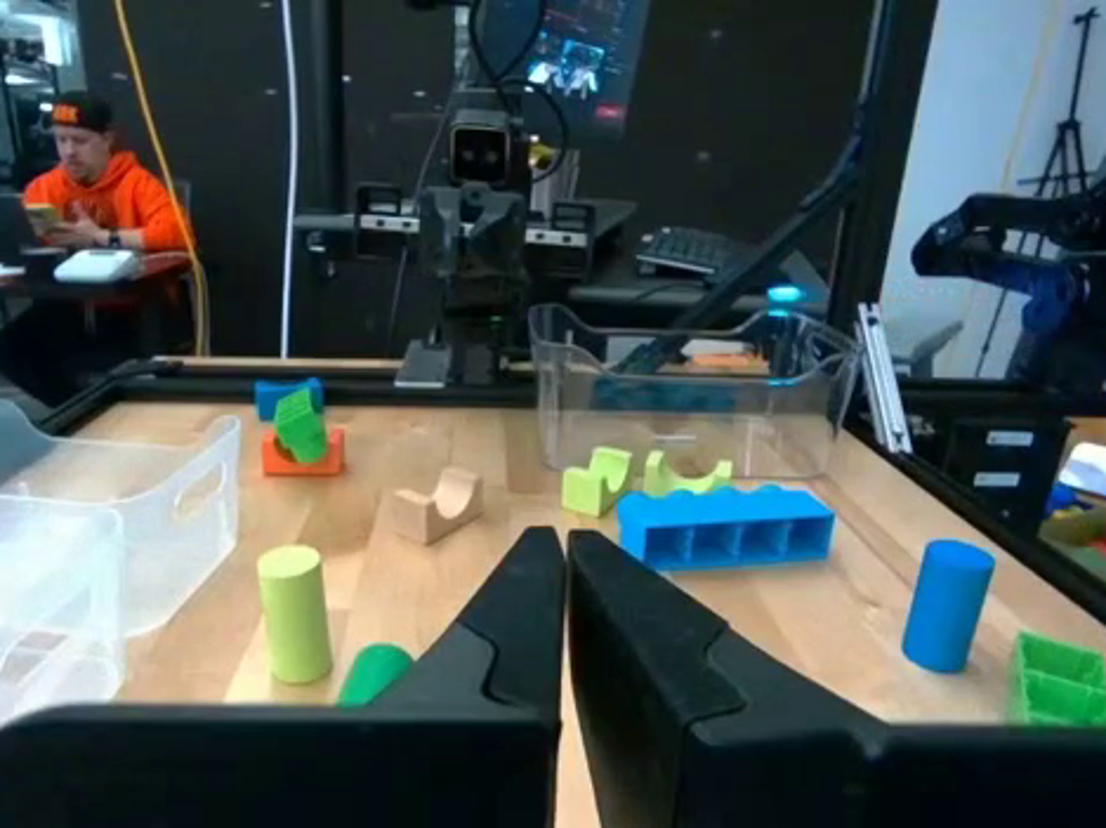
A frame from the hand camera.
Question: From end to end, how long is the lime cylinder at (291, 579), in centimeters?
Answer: 6.7 centimeters

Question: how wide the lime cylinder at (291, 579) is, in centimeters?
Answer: 2.7 centimeters

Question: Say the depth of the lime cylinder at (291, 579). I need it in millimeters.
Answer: 349 millimeters

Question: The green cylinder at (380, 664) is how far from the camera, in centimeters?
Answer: 33.7 centimeters

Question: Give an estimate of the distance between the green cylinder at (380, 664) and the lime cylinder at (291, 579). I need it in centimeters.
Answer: 5.6 centimeters

